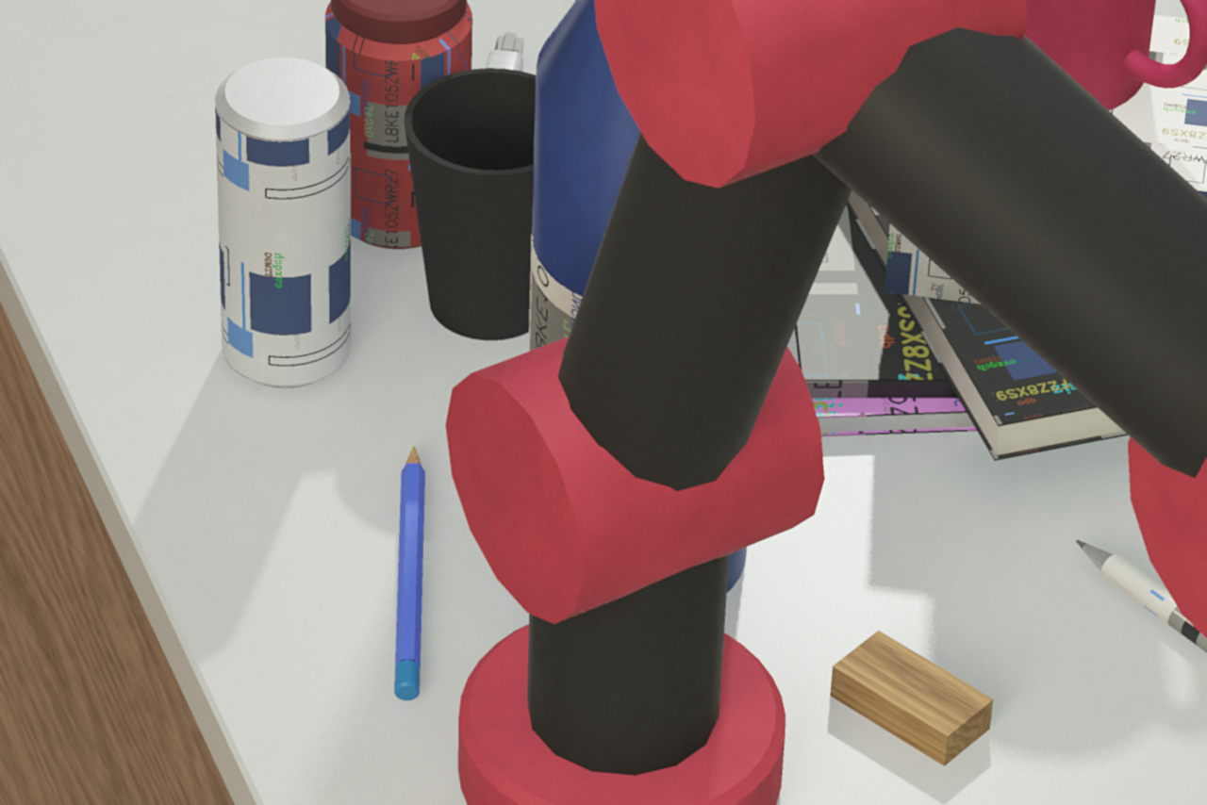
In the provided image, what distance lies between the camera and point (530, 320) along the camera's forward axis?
1.823m

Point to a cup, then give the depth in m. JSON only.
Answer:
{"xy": [475, 198], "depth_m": 1.940}

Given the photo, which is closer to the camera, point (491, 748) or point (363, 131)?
point (491, 748)

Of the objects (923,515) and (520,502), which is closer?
(520,502)

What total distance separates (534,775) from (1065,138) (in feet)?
1.290

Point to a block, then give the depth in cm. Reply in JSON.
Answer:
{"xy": [911, 698], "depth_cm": 182.0}

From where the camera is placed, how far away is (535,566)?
5.526ft

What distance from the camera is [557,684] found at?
68.50 inches

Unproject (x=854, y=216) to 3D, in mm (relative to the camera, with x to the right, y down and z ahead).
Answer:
(106, -79, 2036)

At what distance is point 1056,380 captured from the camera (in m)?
1.929

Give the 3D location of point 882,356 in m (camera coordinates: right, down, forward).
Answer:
(0.113, -0.019, 1.967)

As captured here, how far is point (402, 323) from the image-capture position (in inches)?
78.98

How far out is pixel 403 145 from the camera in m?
2.001

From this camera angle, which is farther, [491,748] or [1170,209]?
[491,748]

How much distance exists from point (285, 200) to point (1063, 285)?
50.7cm

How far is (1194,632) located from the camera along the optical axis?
1863mm

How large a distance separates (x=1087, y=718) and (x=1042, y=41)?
27.6 cm

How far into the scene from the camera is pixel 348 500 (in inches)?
75.60

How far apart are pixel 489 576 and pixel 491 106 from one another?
21.7cm
